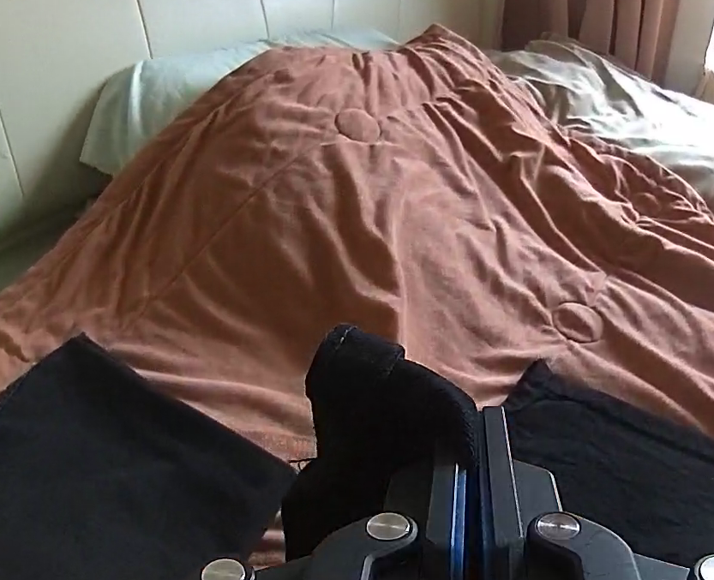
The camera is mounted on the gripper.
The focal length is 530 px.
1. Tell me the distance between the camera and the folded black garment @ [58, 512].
The z-distance from the camera to the folded black garment @ [58, 512] is 10.5 inches.
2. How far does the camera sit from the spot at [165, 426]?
The camera's distance to the spot at [165, 426] comes out to 12.9 inches.
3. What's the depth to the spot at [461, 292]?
The depth of the spot at [461, 292] is 19.5 inches.
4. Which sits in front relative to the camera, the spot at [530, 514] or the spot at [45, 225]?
Comparing the spot at [530, 514] and the spot at [45, 225], the smaller distance from the camera belongs to the spot at [530, 514].
